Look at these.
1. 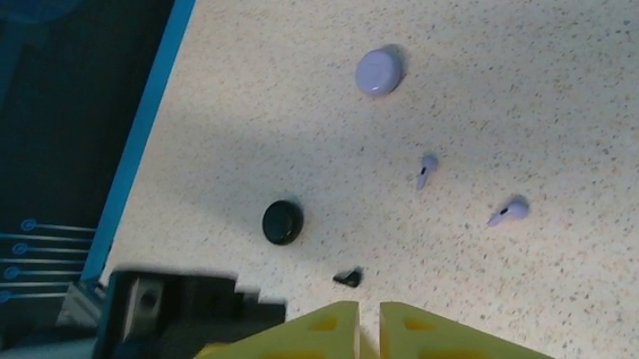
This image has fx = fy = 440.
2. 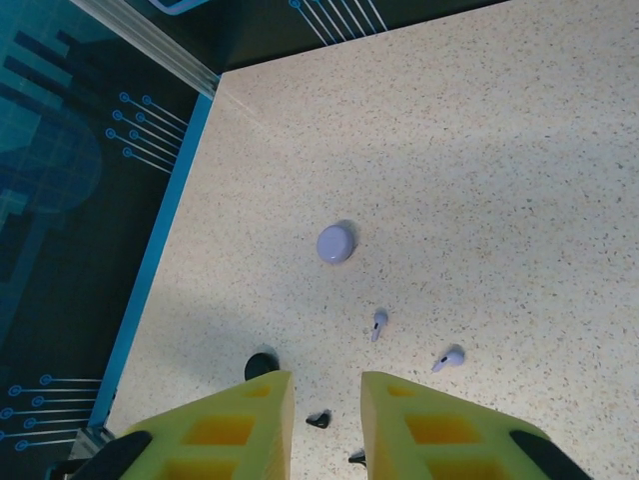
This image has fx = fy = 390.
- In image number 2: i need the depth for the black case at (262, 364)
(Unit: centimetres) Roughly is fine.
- About 50 cm.
